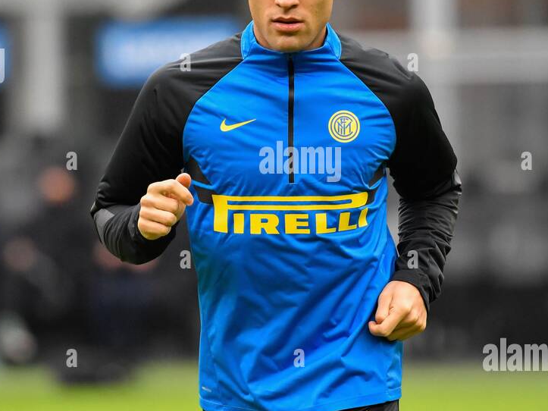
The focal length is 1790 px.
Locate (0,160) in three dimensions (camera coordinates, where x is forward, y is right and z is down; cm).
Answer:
(2001, -305, -50)

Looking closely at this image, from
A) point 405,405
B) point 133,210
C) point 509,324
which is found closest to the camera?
point 133,210

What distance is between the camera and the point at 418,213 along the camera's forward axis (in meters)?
4.98

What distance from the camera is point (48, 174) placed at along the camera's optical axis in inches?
658

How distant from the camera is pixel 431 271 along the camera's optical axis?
482 centimetres

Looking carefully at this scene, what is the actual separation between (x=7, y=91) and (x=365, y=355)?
675 inches

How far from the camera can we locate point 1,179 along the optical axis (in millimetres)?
19842

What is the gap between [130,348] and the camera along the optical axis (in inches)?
628

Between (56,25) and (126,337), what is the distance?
604 cm

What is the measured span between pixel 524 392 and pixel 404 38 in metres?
6.13

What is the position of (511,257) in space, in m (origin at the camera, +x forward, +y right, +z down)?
(17.83, 2.36, 0.52)

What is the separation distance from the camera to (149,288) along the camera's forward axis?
17398 millimetres

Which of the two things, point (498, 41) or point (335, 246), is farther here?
point (498, 41)

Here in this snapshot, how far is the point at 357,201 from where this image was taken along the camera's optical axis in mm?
4661

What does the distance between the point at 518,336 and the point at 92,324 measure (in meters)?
4.12

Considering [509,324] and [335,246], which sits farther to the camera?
[509,324]

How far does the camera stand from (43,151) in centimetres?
1889

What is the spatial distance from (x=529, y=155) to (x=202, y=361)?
45.7 ft

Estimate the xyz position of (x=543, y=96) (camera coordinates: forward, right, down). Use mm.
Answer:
(18784, 2833, -1142)

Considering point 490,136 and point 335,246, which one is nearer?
point 335,246

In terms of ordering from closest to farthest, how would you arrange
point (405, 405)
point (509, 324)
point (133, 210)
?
point (133, 210), point (405, 405), point (509, 324)

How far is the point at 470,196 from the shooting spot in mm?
18004
